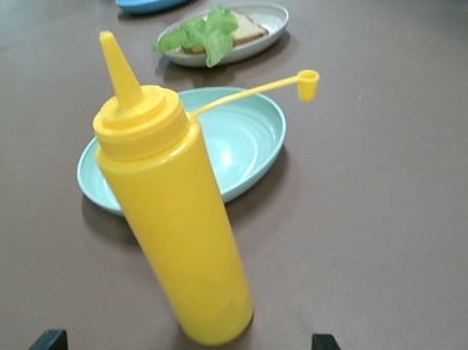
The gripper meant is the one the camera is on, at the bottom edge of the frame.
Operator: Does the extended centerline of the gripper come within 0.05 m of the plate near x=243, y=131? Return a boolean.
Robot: false
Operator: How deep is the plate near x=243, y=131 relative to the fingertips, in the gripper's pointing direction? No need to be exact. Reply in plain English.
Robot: 0.26 m ahead.
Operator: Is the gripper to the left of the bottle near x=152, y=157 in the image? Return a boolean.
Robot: false
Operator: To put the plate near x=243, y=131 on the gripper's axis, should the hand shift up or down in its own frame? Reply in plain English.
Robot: It's up.
